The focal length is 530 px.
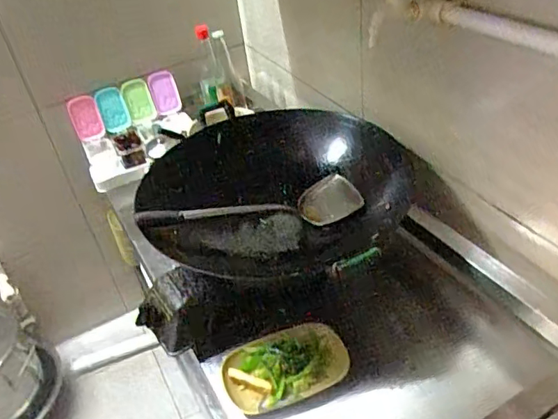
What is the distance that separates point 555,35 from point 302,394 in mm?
608

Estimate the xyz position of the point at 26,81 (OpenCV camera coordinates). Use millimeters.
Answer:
(-714, -363, 1494)

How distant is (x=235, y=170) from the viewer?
1204 mm

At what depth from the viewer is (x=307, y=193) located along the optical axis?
39.83 inches

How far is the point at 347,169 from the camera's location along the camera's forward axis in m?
1.082

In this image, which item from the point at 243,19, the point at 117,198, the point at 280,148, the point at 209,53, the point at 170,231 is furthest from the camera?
the point at 209,53

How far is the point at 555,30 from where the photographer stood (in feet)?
2.037

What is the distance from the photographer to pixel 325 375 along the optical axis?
83.5 centimetres

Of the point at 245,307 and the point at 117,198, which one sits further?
the point at 117,198

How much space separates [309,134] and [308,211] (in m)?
0.209

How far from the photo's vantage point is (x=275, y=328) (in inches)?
36.24

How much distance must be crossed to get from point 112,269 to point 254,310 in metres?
1.124

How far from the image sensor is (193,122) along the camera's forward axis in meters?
1.420

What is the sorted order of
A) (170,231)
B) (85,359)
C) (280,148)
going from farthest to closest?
(85,359), (280,148), (170,231)

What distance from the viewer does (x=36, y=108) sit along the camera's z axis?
1.567m

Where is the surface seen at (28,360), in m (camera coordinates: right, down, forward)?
(-0.751, 0.453, 1.580)

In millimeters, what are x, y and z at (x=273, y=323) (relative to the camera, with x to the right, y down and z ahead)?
(-10, 201, 929)

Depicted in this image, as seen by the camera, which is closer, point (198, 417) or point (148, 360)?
point (198, 417)

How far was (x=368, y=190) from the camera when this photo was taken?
3.578 ft

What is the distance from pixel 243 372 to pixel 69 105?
3.255 feet

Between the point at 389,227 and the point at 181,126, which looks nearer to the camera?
the point at 389,227

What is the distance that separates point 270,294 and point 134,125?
2.716 feet

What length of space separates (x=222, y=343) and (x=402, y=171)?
48.4 centimetres
